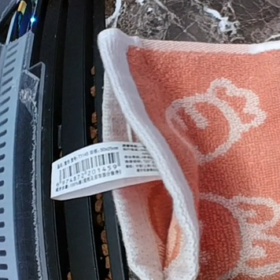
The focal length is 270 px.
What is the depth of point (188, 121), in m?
0.13
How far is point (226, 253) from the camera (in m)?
0.11
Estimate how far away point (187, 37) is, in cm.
16.2
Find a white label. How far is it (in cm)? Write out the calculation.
Position in the image: (100, 168)
Endpoints: (96, 144), (107, 191)
Size in the image = √((107 − 96)² + (191 − 144)²) = 48 px
True size ≈ 1.7 cm
Depth = focal length × true size ÷ size in the image = 270 × 1.7 ÷ 48 = 9.6 cm
